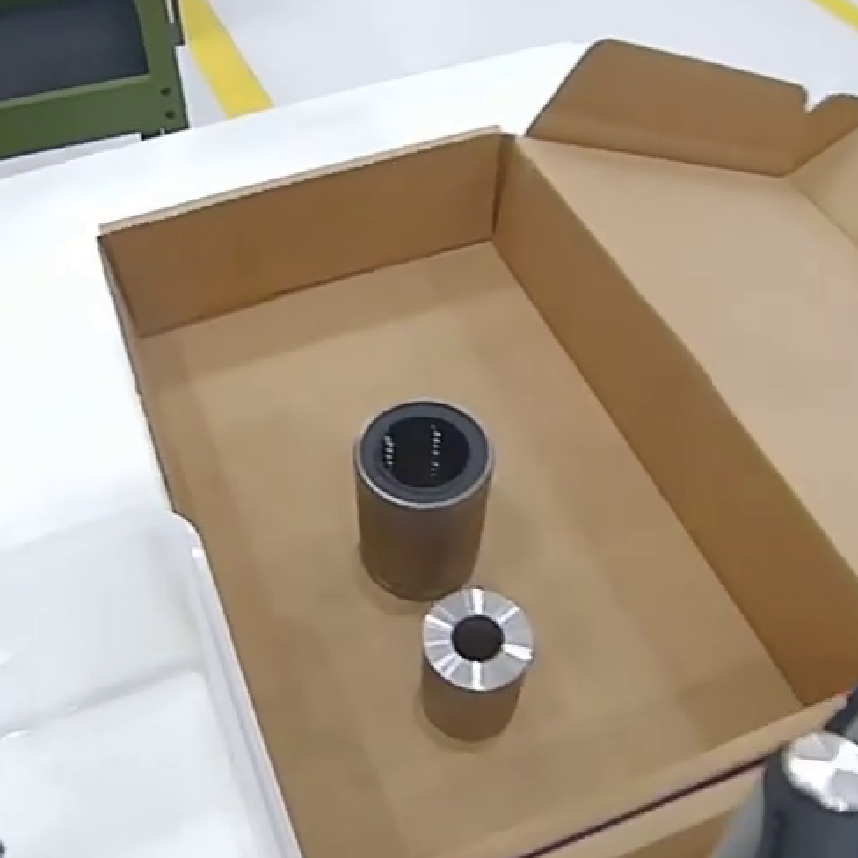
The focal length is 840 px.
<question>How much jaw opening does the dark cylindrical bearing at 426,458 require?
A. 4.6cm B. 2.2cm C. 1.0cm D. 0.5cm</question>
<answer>A</answer>
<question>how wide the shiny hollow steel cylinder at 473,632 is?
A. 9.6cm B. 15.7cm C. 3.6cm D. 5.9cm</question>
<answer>C</answer>
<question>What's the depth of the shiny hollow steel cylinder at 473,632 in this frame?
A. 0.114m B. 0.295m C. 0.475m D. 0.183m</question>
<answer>B</answer>
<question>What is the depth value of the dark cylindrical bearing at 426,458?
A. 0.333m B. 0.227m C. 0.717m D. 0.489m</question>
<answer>A</answer>
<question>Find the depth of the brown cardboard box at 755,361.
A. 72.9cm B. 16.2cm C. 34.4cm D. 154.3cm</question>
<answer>C</answer>
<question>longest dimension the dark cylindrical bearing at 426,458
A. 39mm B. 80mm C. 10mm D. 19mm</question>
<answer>B</answer>
